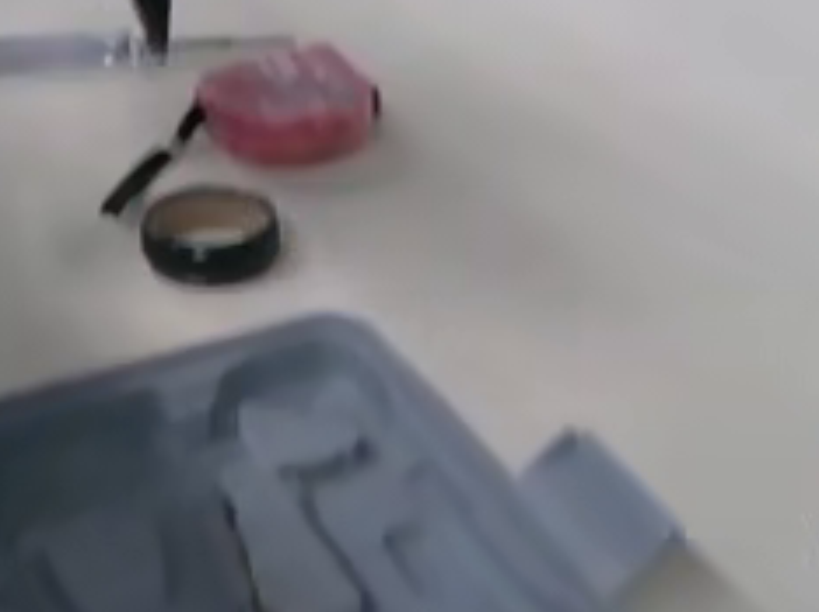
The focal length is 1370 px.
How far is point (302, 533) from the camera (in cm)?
31.1
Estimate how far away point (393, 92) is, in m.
0.520
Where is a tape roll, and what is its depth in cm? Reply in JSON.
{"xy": [208, 232], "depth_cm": 41.9}
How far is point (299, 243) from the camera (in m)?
0.437
